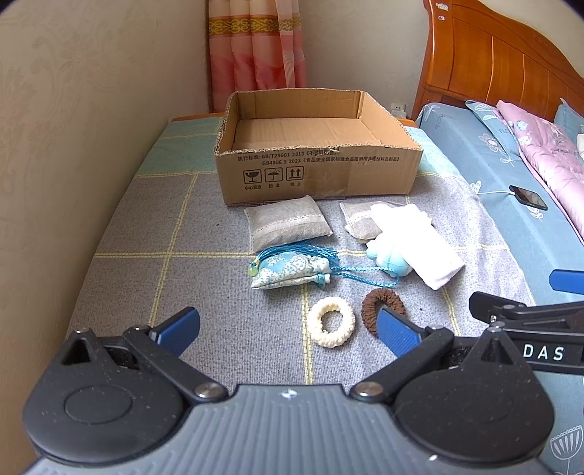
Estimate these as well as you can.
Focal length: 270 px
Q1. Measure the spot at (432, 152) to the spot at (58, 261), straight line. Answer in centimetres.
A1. approximately 61.6 centimetres

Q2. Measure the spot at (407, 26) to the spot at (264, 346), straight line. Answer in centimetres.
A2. approximately 146.7 centimetres

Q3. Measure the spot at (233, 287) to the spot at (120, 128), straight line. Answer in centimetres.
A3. approximately 32.3 centimetres

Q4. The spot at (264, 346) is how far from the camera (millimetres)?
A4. approximately 227 millimetres

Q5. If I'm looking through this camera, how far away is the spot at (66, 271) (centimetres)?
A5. approximately 24.4 centimetres

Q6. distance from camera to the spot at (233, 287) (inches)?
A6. approximately 10.4 inches

